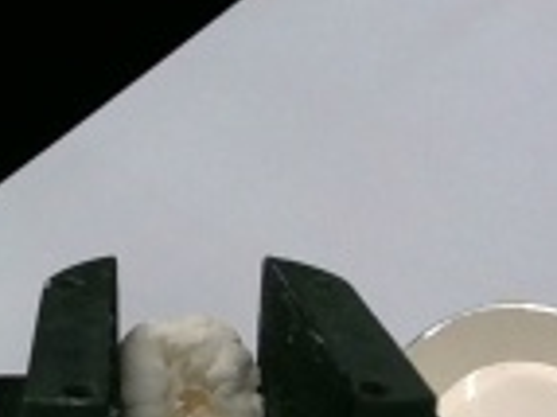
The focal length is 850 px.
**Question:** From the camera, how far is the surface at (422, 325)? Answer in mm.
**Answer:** ~293 millimetres

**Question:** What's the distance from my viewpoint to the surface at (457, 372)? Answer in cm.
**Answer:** ~25.9 centimetres

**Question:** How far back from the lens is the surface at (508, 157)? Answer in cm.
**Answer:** ~34.3 centimetres

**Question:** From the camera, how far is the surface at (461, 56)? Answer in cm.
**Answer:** ~41.5 centimetres

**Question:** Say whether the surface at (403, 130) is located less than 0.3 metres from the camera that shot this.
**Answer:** no

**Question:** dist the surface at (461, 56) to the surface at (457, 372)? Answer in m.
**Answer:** ~0.197 metres

